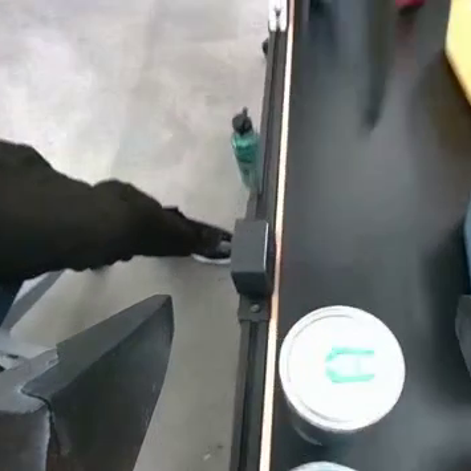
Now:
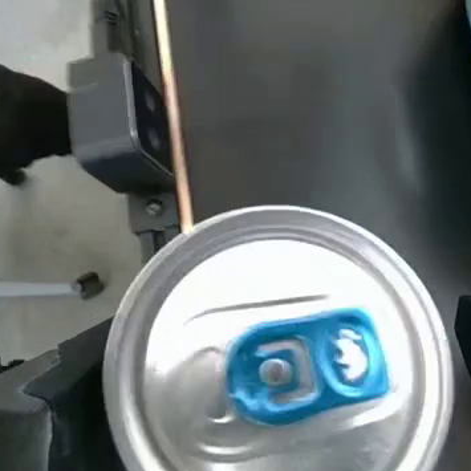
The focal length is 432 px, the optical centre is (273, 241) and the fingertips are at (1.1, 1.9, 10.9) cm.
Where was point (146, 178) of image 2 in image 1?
[259, 289]
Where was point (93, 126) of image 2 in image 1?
[242, 255]
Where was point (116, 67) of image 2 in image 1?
[261, 226]
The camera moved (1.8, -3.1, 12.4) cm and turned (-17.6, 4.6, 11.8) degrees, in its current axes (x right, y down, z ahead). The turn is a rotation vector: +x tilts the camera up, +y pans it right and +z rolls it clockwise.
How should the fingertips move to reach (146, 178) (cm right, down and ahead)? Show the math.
In image 1: (259, 289)
Lens distortion: small
With the camera's turn undone = (259, 289) rotated by (17.6, -4.6, -11.8) degrees = (220, 161)
Parallax in x = 220 − 146 = 74 px
Pixels from centre = 220 − 273 = -53 px
Depth = (focal length × move right − pixels from centre × move ahead) ÷ parallax = (432 × 1.8 − (-53) × 12.4) ÷ 74 = (777.6 − (-657.2)) ÷ 74 = 1434.8 ÷ 74 = 19.4 cm
Right of the camera = (x − centre x) × depth ÷ focal length = (146 − 273) × 19.4 ÷ 432 = -5.7 cm
Down from the camera = (y − centre y) × depth ÷ focal length = (178 − 241) × 19.4 ÷ 432 = -2.8 cm
From the fingertips = (right, down, depth) − fingertips = (-5.7, -2.8, 19.4) − (1.1, 1.9, 10.9) = (-6.8, -4.7, 8.5) cm
If I closed now, would that point be between the fingertips? no
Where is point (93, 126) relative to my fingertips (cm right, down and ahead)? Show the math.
In image 1: (242, 255)
Lens distortion: small
With the camera's turn undone = (242, 255) rotated by (17.6, -4.6, -11.8) degrees = (195, 130)
Parallax in x = 195 − 93 = 102 px
Pixels from centre = 195 − 273 = -78 px
Depth = (focal length × move right − pixels from centre × move ahead) ÷ parallax = (432 × 1.8 − (-78) × 12.4) ÷ 102 = (777.6 − (-967.2)) ÷ 102 = 1744.8 ÷ 102 = 17.1 cm
Right of the camera = (x − centre x) × depth ÷ focal length = (93 − 273) × 17.1 ÷ 432 = -7.1 cm
Down from the camera = (y − centre y) × depth ÷ focal length = (126 − 241) × 17.1 ÷ 432 = -4.6 cm
From the fingertips = (right, down, depth) − fingertips = (-7.1, -4.6, 17.1) − (1.1, 1.9, 10.9) = (-8.2, -6.5, 6.2) cm
If I closed now, would that point be between the fingertips? no
